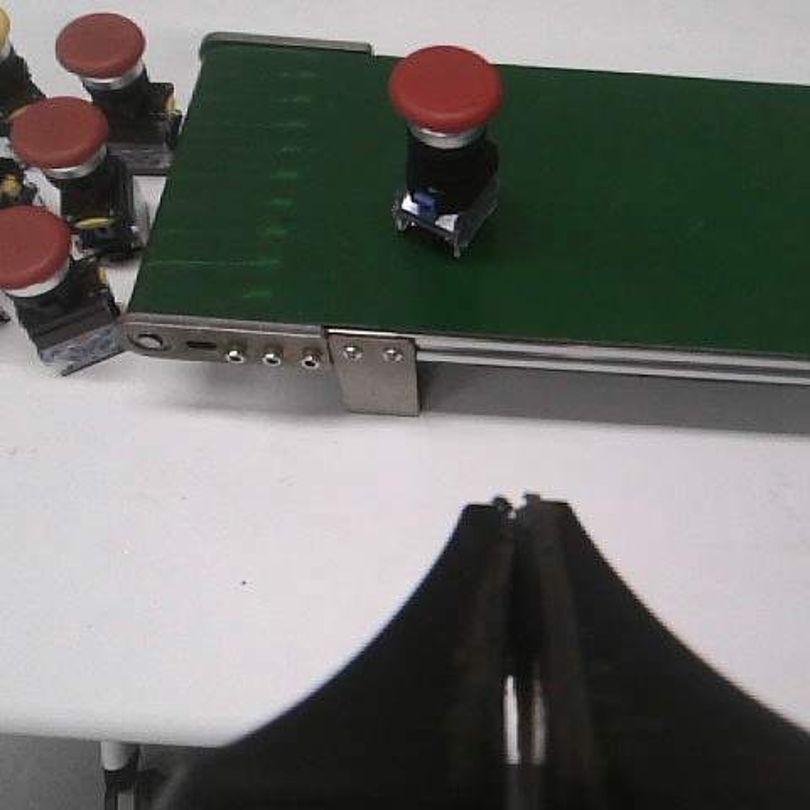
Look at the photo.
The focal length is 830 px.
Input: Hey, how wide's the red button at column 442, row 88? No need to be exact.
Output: Just about 4 centimetres.
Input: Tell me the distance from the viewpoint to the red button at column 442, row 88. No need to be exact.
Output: About 29 centimetres from the camera.
